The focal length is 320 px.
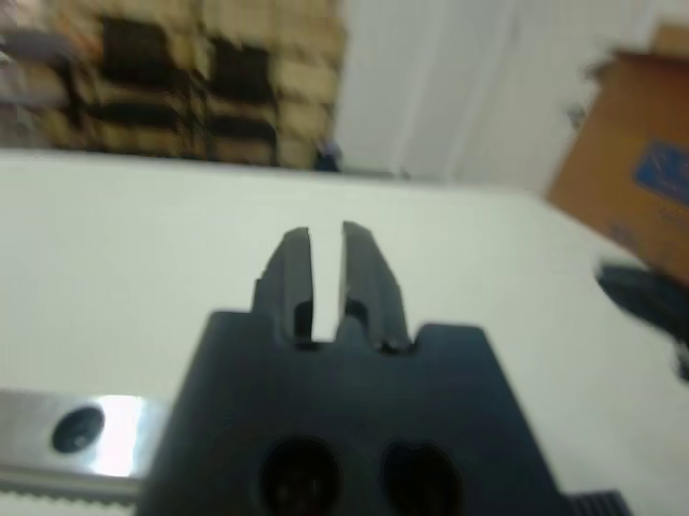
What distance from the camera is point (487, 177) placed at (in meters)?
2.747

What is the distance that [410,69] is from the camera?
2539mm

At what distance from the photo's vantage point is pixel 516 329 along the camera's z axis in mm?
349

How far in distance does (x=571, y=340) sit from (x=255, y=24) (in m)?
2.566

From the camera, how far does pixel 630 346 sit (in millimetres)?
360

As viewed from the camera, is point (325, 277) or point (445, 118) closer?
point (325, 277)

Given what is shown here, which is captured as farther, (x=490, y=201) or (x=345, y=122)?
(x=345, y=122)

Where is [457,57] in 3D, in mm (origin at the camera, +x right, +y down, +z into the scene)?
(1048, -1614, 2524)

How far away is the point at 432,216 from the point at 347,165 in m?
2.403

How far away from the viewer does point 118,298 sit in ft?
0.910

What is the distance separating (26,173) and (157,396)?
0.404 m

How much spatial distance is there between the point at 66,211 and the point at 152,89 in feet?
6.516

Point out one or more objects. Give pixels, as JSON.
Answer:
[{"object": "cardboard box", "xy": [635, 161]}]

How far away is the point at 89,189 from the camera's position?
41.3 cm

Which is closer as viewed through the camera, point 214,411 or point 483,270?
point 214,411

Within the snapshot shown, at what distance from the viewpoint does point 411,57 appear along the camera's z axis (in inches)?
98.03

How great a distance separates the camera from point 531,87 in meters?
2.320

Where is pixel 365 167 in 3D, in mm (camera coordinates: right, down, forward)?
(367, -850, 2916)
